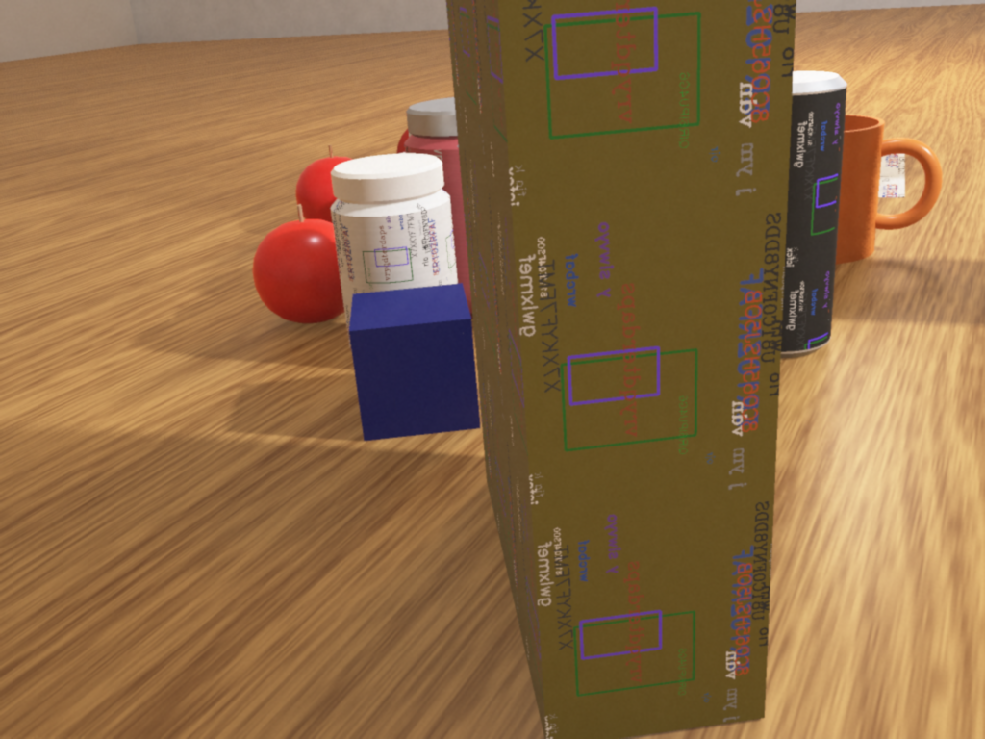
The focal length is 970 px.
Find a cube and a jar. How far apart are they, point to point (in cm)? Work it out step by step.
Cube: pixel (414, 362), depth ≈ 42.3 cm
Jar: pixel (391, 225), depth ≈ 47.7 cm
Gap in the image plane ≈ 6.9 cm
Depth gap = 47.7 − 42.3 = 5.4 cm
Total distance = √(gap in the image plane² + depth gap²) = √(6.9² + 5.4²) = 8.8 cm
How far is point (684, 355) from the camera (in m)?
0.217
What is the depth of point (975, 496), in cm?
35.6
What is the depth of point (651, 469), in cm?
22.7
